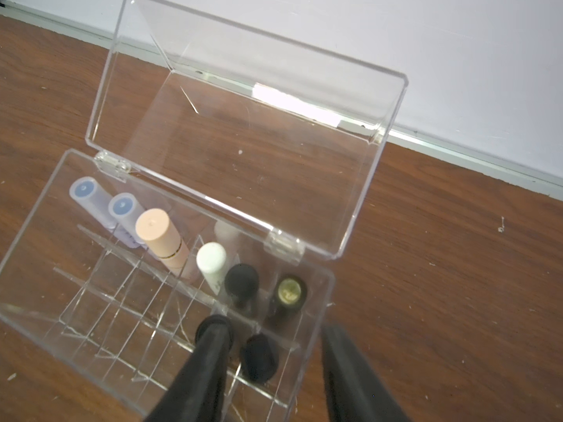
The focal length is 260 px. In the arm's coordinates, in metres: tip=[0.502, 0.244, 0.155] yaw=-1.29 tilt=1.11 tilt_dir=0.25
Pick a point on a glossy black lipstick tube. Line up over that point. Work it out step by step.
Glossy black lipstick tube: at (260, 360)
Going straight down, the gripper lands at: (257, 356)
Gap right in the image ≈ 0.001 m
Gap up in the image ≈ -0.001 m
Image right, in the arm's axes = (cos(yaw), sin(yaw)) = (cos(-1.29), sin(-1.29)) = (0.277, -0.961)
Image up, in the arm's axes = (-sin(yaw), cos(yaw)) = (0.961, 0.277)
Move = gap right · image right + gap up · image up = 0.001 · (0.277, -0.961) + (-0.001) · (0.961, 0.277) = (-0.001, -0.001) m
Goal = tip + move = (0.502, 0.244) + (-0.001, -0.001) = (0.501, 0.243) m
Length of the move = √((-0.001)² + (-0.001)²) = 0.001 m
Lined up before the move (within 0.02 m)? 0.001 < 0.02, so yes
